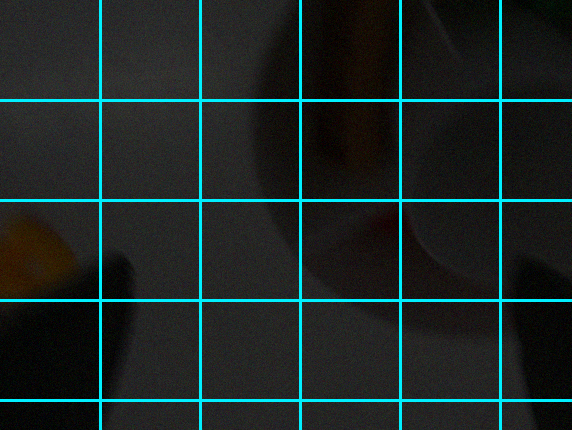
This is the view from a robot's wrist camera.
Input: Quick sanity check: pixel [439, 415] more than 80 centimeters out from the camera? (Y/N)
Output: N
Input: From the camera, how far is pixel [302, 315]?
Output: About 35.7 centimeters.
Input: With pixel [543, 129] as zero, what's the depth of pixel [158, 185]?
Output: That's about 8.2 centimeters.
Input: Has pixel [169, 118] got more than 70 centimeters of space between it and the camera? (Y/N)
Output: N
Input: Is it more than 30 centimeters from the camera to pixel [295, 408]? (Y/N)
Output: Y
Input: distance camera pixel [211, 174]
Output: Somewhere near 31.6 centimeters.
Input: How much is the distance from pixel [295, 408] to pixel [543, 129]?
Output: My estimate is 22.6 centimeters.
